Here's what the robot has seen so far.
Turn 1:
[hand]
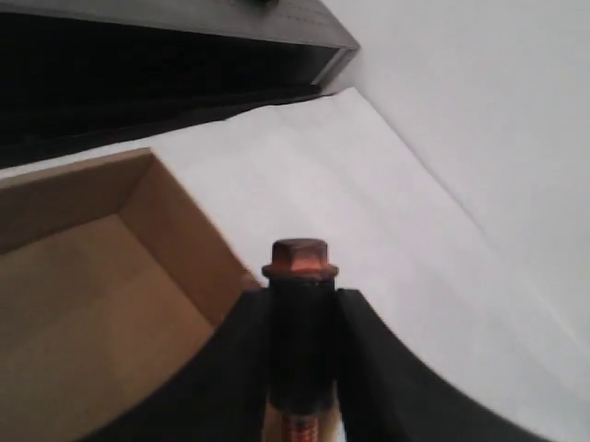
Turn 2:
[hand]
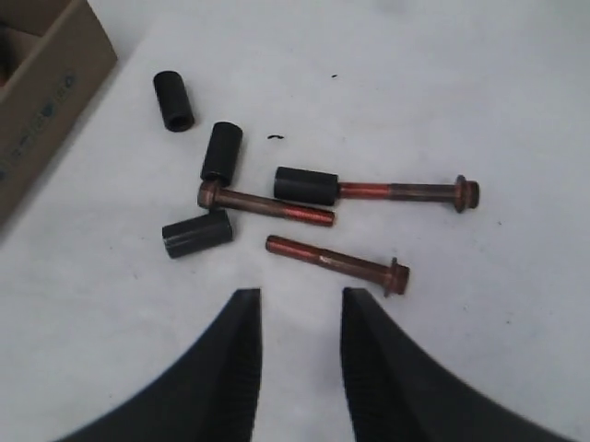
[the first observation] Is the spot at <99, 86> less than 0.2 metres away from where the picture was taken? No
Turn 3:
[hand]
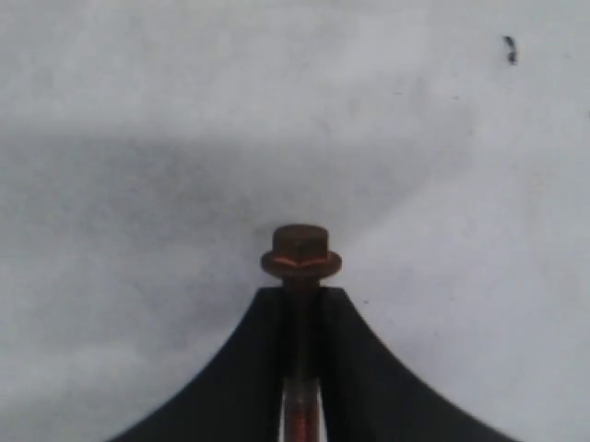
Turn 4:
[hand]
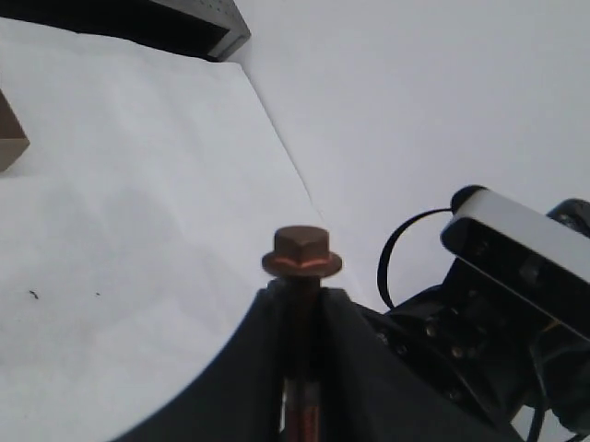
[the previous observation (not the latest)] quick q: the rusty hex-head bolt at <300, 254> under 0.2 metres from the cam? Yes
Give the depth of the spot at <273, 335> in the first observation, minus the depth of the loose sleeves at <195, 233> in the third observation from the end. -0.123 metres
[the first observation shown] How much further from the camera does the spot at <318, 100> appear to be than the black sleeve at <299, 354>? About 0.465 metres
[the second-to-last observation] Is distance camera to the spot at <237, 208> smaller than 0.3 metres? Yes
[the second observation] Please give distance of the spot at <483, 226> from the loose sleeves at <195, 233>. About 0.152 metres
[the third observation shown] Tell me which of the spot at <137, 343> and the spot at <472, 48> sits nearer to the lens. The spot at <137, 343>
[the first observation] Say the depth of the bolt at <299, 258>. About 0.109 metres
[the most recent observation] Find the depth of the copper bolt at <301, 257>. About 0.106 metres
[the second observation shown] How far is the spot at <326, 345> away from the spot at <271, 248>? About 0.055 metres
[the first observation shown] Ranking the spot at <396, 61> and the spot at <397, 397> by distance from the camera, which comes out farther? The spot at <396, 61>
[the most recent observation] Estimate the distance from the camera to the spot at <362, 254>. About 0.850 metres
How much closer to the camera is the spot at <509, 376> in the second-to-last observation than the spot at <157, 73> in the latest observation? 0.483 metres
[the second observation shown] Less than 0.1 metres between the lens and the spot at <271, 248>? No
